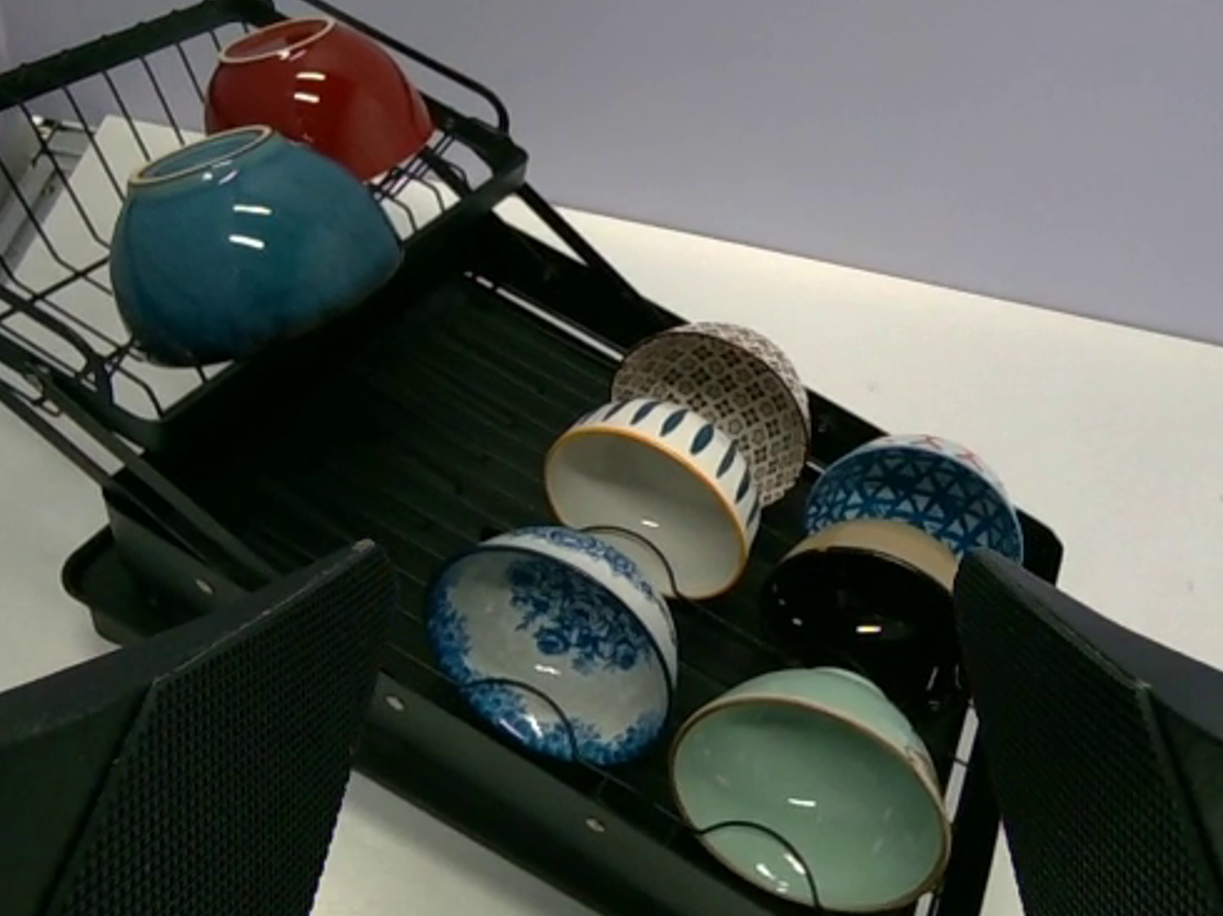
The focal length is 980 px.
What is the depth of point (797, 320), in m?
0.778
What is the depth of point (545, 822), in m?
0.403
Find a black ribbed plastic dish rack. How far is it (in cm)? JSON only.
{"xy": [395, 428], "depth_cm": 56.0}
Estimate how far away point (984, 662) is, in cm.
13.6
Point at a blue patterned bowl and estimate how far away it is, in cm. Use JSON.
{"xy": [922, 480], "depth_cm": 50.5}
